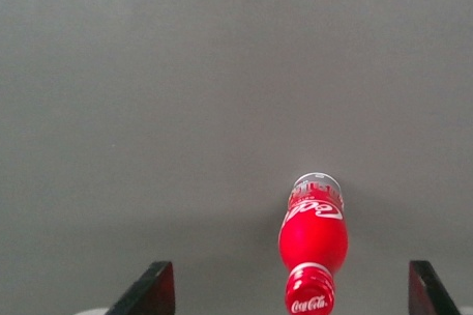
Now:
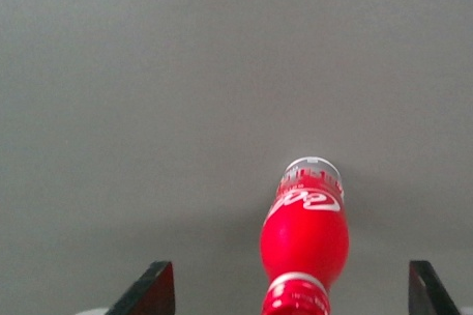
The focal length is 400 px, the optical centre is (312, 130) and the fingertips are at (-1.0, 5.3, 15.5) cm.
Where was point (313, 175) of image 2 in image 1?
[320, 189]
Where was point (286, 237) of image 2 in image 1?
[302, 237]
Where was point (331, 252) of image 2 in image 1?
[336, 250]
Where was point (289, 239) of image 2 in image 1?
[305, 238]
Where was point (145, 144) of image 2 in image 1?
[178, 152]
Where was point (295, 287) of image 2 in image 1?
[311, 272]
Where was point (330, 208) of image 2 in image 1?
[335, 217]
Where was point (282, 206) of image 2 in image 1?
[297, 213]
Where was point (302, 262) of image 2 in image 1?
[315, 255]
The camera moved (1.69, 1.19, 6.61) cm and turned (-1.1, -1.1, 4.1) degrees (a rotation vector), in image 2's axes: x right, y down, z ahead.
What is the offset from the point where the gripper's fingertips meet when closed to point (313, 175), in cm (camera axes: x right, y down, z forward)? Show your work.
Same point in image 1: (320, 189)
Lens distortion: small
Without the rotation = (320, 189) rotated by (1.1, 1.1, -4.1) degrees = (332, 180)
Parallax in x = 332 - 313 = 19 px
Pixels from centre = 332 - 312 = 20 px
Depth = (focal length × move right - pixels from centre × move ahead) / parallax = (400 × 1.69 - 20 × 6.61) / 19 = (676 - 132.2) / 19 = 543.8 / 19 = 28.6 cm
Right of the camera = (x - centre x) × depth / focal length = (313 - 312) × 28.6 / 400 = 0.1 cm
Down from the camera = (y - centre y) × depth / focal length = (175 - 130) × 28.6 / 400 = 3.2 cm
From the fingertips = (right, down, depth) - fingertips = (0.1, 3.2, 28.6) - (-1.0, 5.3, 15.5) = (1.1, -2.1, 13.1) cm
Between the fingers? no
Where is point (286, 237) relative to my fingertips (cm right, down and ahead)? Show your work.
Same point in image 1: (302, 237)
Lens distortion: small
Without the rotation = (302, 237) rotated by (1.1, 1.1, -4.1) degrees = (317, 229)
Parallax in x = 317 - 286 = 31 px
Pixels from centre = 317 - 312 = 5 px
Depth = (focal length × move right - pixels from centre × move ahead) / parallax = (400 × 1.69 - 5 × 6.61) / 31 = (676 - 33.05) / 31 = 642.95 / 31 = 20.7 cm
Right of the camera = (x - centre x) × depth / focal length = (286 - 312) × 20.7 / 400 = -1.3 cm
Down from the camera = (y - centre y) × depth / focal length = (237 - 130) × 20.7 / 400 = 5.5 cm
From the fingertips = (right, down, depth) - fingertips = (-1.3, 5.5, 20.7) - (-1.0, 5.3, 15.5) = (-0.3, 0.2, 5.2) cm
Between the fingers? no
